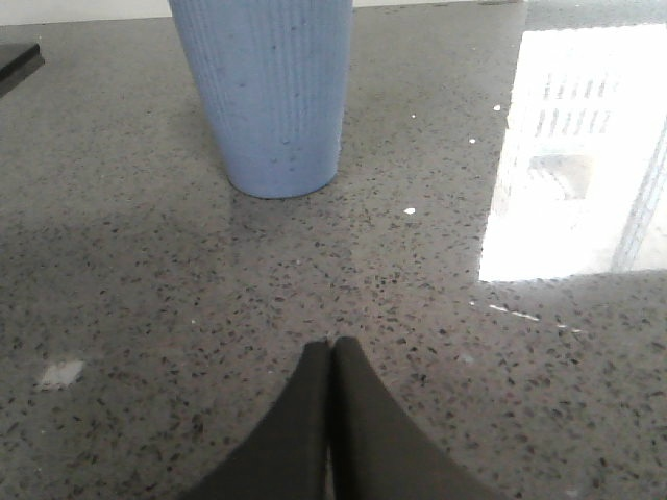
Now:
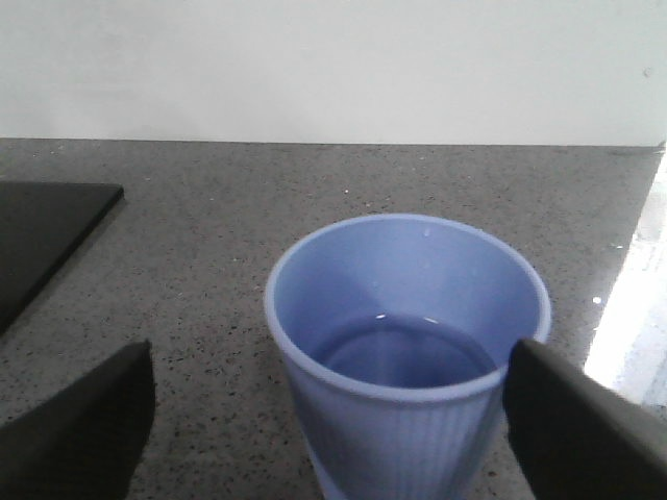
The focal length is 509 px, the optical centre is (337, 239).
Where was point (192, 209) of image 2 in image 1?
[105, 55]
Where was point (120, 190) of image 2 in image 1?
[36, 46]
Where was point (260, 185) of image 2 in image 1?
[169, 38]
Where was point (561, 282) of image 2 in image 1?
[430, 70]
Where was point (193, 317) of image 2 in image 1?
[110, 110]
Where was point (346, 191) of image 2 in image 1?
hidden
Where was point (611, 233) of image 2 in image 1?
[476, 44]
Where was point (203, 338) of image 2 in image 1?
[121, 119]
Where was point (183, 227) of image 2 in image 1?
[98, 65]
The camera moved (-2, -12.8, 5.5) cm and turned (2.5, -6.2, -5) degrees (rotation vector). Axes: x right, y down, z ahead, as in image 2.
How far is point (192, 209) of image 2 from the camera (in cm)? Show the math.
Match in image 1: (105, 55)
Lens distortion: small
Corrected for the turn = (105, 55) rotated by (-2.5, 6.2, 5) degrees = (186, 70)
Shift in y = 70 − 209 = -139 px
Pixels from centre = 70 − 239 = -169 px
Depth = (focal length × move down − pixels from centre × move ahead) ÷ shift = (509 × (-12.8) − (-169) × 5.5) ÷ (-139) = (-6515.2 − (-929.5)) ÷ (-139) = -5585.7 ÷ (-139) = 40.2 cm
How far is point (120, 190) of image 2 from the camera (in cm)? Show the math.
Match in image 1: (36, 46)
Lens distortion: small
Corrected for the turn = (36, 46) rotated by (-2.5, 6.2, 5) degrees = (125, 59)
Shift in y = 59 − 190 = -131 px
Pixels from centre = 59 − 239 = -180 px
Depth = (focal length × move down − pixels from centre × move ahead) ÷ shift = (509 × (-12.8) − (-180) × 5.5) ÷ (-131) = (-6515.2 − (-990)) ÷ (-131) = -5525.2 ÷ (-131) = 42.2 cm
